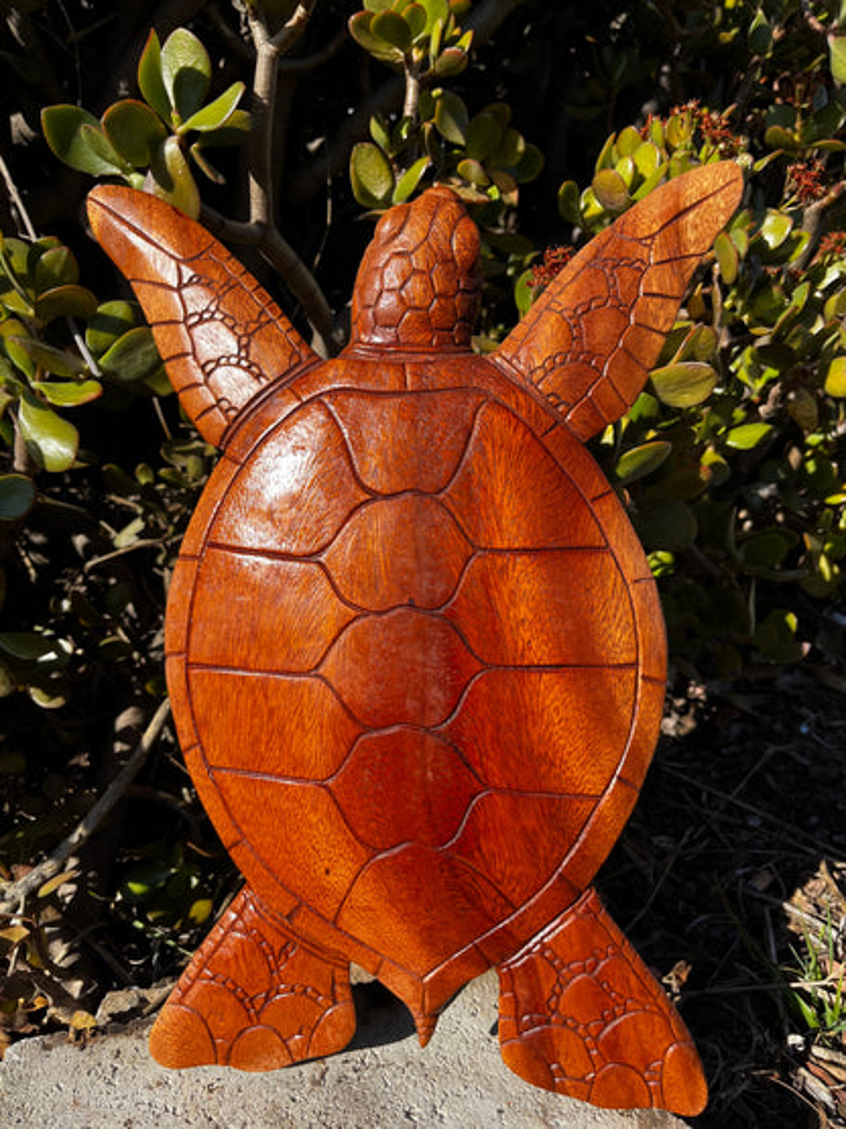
what is distance of the turtle shell @ [411, 666] to the camera
Measure in millimetres.
=> about 648 mm
Can I get the width of the turtle shell @ [411, 666] (millimetres)?
=> about 249 mm
